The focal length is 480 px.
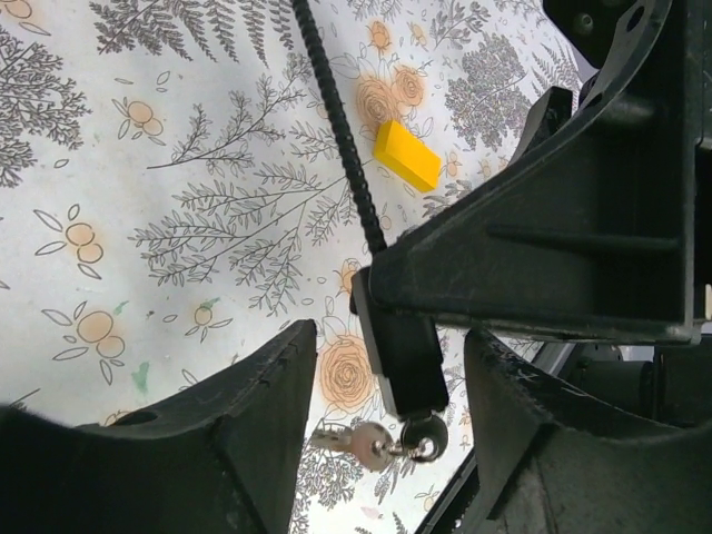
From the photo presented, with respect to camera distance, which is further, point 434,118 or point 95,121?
point 434,118

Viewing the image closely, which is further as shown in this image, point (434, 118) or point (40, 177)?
point (434, 118)

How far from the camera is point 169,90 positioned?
0.228m

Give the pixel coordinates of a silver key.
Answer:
(365, 443)

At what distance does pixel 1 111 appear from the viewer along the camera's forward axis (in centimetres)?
18.6

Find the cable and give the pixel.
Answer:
(343,122)

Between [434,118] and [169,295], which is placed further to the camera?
[434,118]

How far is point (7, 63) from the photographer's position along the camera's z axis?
189 millimetres

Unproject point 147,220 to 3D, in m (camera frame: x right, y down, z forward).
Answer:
(-0.089, -0.020, 0.212)

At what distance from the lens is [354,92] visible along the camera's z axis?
30.5 centimetres

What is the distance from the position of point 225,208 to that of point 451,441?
0.207m

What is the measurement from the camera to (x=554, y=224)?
0.415 ft

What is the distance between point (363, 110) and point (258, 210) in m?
0.108

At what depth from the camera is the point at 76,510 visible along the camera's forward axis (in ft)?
0.144

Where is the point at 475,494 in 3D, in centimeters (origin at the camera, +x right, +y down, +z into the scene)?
(8.3, 15.7, 32.2)

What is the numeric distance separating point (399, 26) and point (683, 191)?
282 millimetres

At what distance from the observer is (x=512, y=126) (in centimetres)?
43.1

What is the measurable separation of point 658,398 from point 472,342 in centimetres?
31.8

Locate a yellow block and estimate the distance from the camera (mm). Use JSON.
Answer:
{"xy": [407, 154], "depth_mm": 311}

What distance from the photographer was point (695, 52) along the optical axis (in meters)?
0.121
